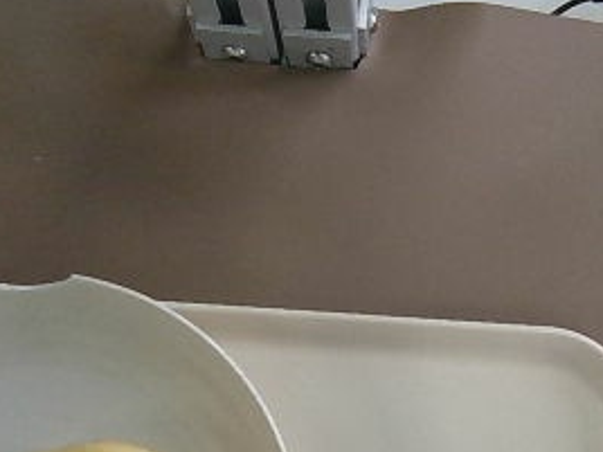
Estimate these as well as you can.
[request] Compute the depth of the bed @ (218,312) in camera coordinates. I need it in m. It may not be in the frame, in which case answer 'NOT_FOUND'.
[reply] NOT_FOUND
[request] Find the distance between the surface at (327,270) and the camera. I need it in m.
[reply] 0.391 m
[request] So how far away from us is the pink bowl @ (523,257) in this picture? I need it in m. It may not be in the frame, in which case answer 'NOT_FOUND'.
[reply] NOT_FOUND
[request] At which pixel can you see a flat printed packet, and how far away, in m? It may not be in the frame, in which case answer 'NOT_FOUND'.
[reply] NOT_FOUND
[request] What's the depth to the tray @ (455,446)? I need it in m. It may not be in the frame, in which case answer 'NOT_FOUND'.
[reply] 0.362 m
